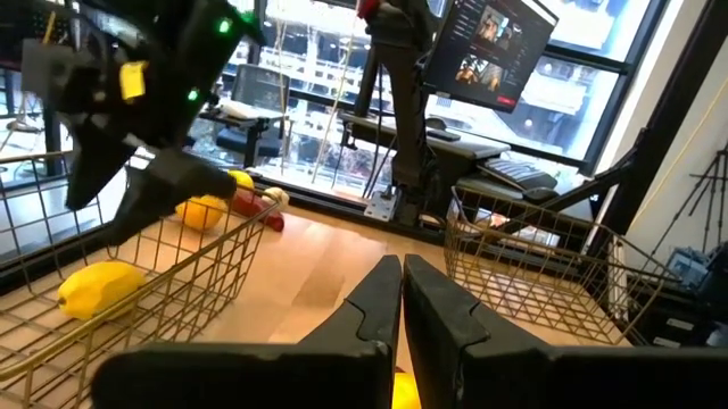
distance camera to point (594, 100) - 2.88 m
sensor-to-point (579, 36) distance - 2.78 m
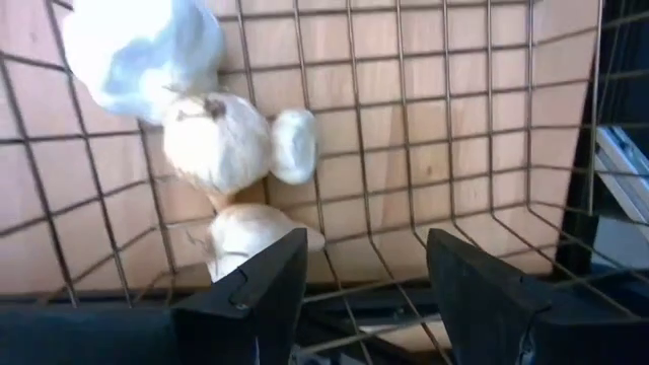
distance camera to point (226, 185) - 0.14 m
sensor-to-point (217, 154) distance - 0.13 m
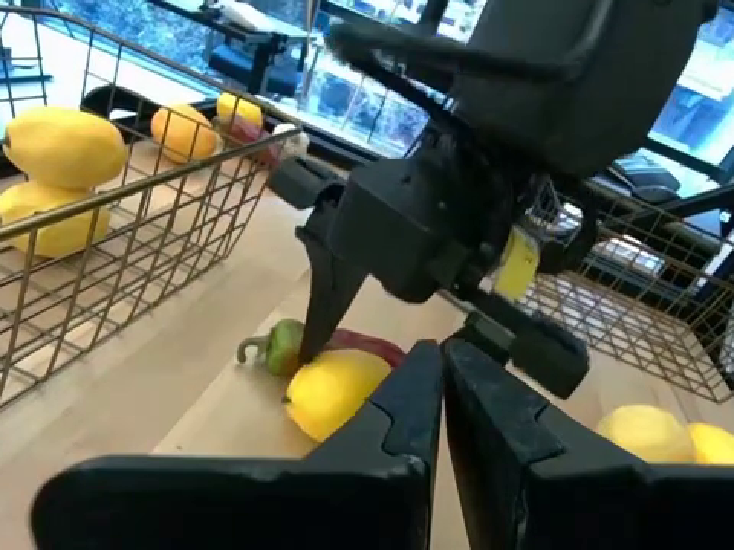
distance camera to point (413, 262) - 0.18 m
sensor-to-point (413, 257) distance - 0.18 m
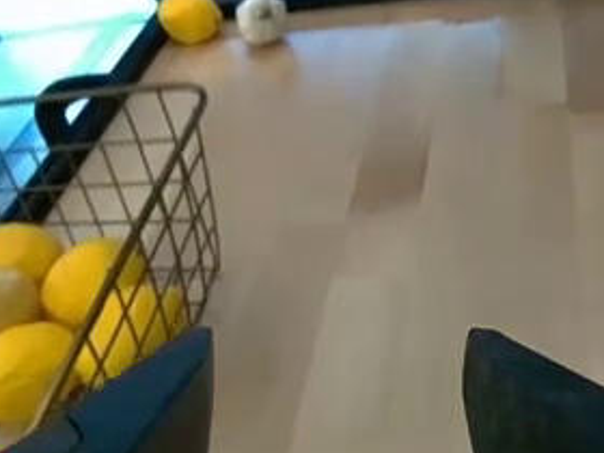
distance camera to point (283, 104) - 0.59 m
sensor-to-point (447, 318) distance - 0.38 m
